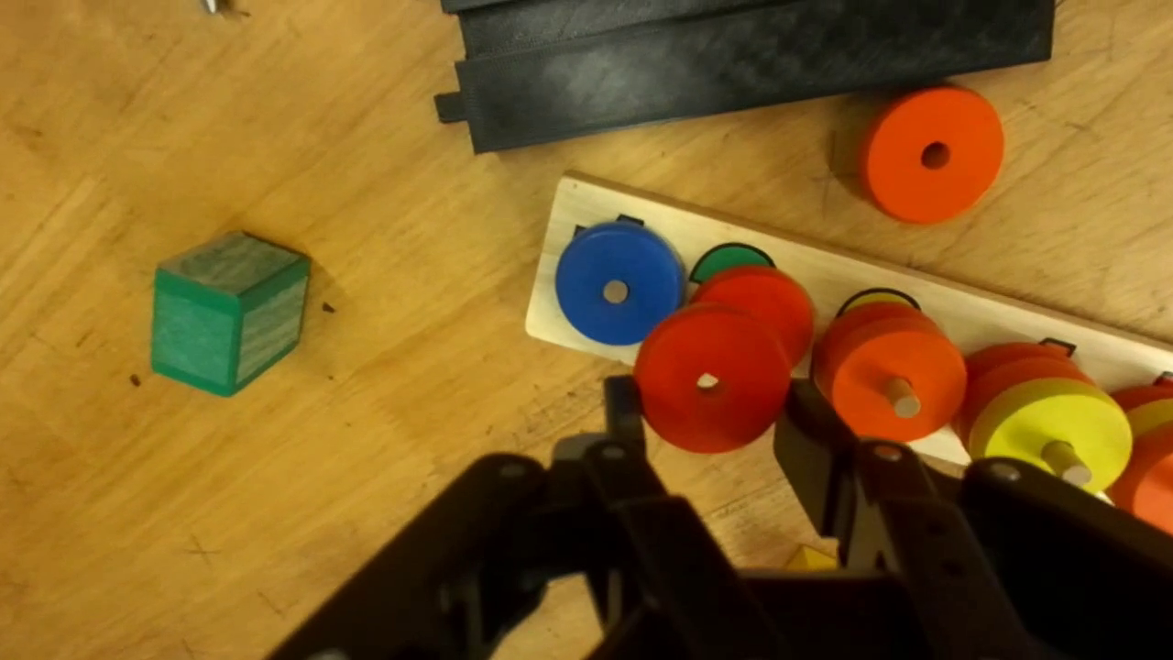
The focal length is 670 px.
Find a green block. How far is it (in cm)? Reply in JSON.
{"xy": [198, 330], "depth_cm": 20.0}
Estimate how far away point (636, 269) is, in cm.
19.8
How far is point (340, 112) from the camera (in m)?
0.21
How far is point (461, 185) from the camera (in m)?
0.21
